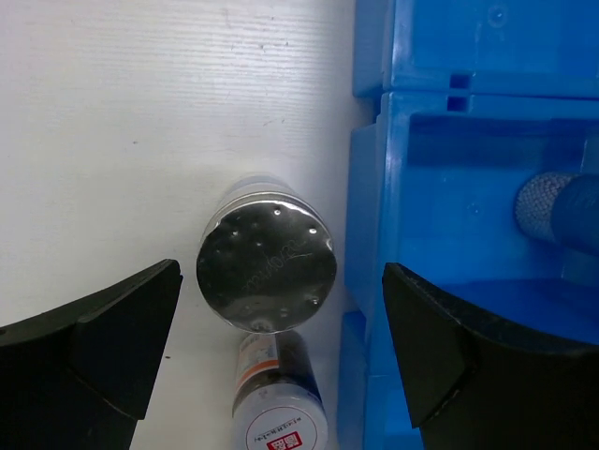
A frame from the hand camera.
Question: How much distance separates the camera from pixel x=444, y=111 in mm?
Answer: 181 millimetres.

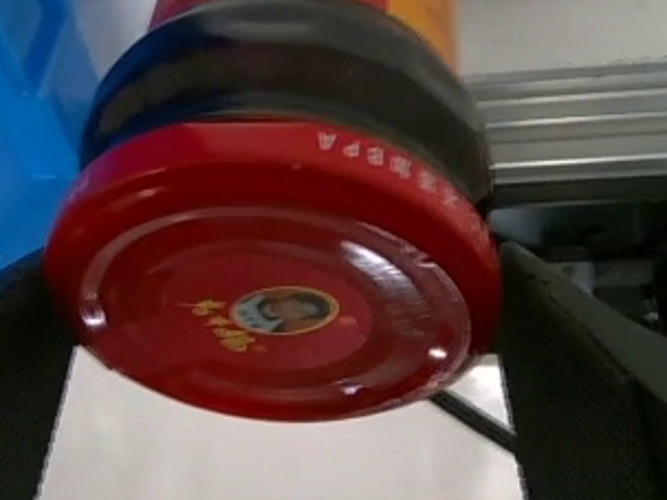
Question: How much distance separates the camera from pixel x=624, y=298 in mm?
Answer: 332 millimetres.

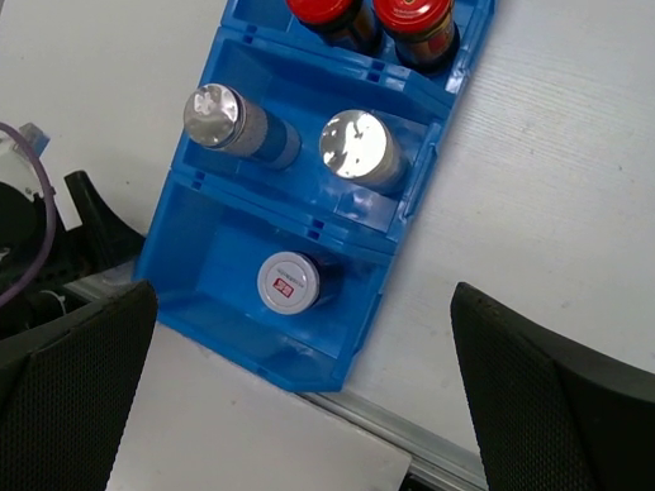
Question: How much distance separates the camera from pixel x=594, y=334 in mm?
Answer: 486 millimetres.

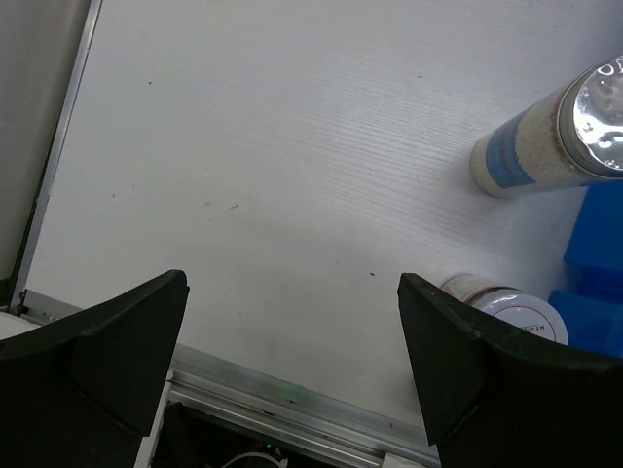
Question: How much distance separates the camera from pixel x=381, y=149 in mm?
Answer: 335 millimetres.

